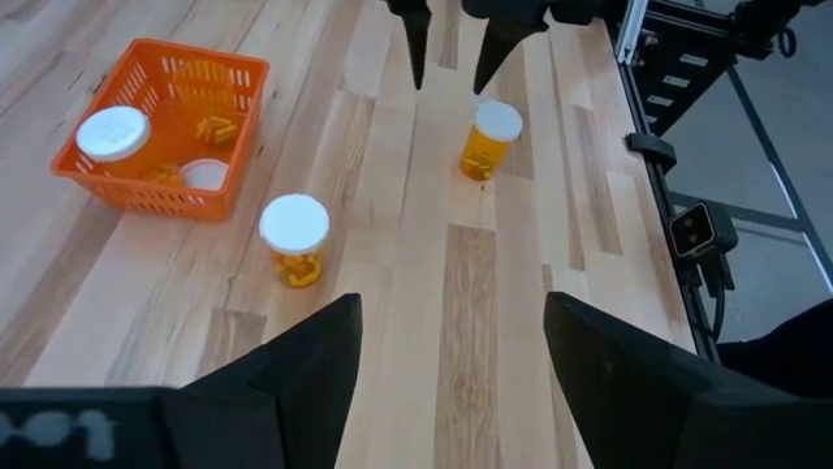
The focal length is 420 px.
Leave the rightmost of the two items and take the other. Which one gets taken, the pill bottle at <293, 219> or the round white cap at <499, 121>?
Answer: The pill bottle.
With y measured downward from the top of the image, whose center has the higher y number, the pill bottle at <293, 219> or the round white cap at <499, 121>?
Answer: The pill bottle.
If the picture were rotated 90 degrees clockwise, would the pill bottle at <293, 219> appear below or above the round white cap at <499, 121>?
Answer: Above.
